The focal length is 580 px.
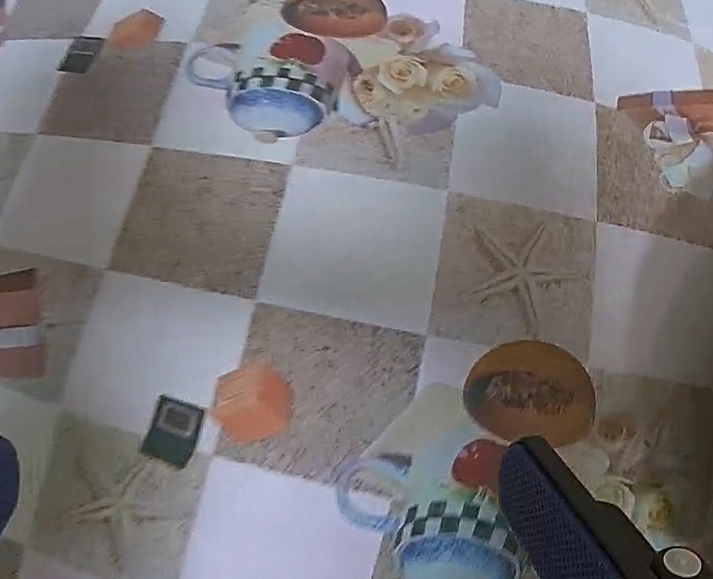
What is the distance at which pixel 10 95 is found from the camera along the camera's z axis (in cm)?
26.0

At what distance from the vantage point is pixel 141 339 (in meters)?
0.219

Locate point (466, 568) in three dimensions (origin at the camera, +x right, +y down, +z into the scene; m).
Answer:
(0.043, 0.100, 0.191)

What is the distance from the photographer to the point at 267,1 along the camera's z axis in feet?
0.895

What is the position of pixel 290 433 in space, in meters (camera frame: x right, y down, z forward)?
(-0.023, 0.053, 0.207)

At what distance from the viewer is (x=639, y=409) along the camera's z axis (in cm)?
21.0

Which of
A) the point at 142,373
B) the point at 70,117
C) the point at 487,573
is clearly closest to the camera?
the point at 487,573

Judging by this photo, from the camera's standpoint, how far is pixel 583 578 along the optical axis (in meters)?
0.081

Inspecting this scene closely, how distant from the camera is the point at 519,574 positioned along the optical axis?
0.190 m

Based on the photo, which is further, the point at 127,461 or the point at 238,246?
the point at 238,246

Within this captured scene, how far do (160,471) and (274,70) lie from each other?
0.185 m

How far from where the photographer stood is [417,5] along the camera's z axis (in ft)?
0.889

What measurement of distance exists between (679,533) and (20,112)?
0.366 meters

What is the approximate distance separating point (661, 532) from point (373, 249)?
0.166 metres

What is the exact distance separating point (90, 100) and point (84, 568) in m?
0.219

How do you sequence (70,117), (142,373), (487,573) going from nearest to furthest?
(487,573), (142,373), (70,117)

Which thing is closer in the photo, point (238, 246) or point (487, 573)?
point (487, 573)

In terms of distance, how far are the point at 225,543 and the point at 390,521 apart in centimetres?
6.0

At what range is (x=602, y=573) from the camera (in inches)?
3.00

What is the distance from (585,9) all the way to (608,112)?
68mm

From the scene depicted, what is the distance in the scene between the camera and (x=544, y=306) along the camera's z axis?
223 millimetres

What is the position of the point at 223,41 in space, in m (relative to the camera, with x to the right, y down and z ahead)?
(-0.063, -0.124, 0.265)
